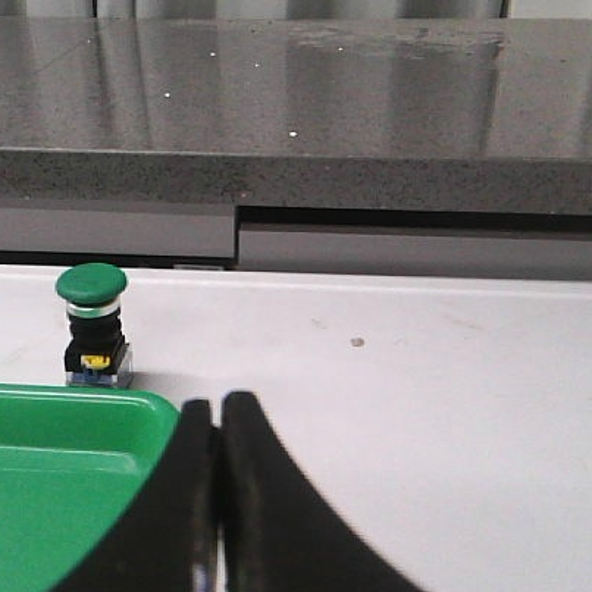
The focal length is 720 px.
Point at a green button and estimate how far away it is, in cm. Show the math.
Location: (91, 284)
Opposite edges: (56, 284), (127, 284)
Apparent size = 127 − 56 = 71 px
Actual size ≈ 3.7 cm
Distance from the camera = focal length × actual size / apparent size = 720 × 3.7 / 71 = 37.5 cm
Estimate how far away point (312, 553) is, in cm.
7.1
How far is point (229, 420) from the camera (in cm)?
10.2
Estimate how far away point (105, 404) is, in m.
0.376
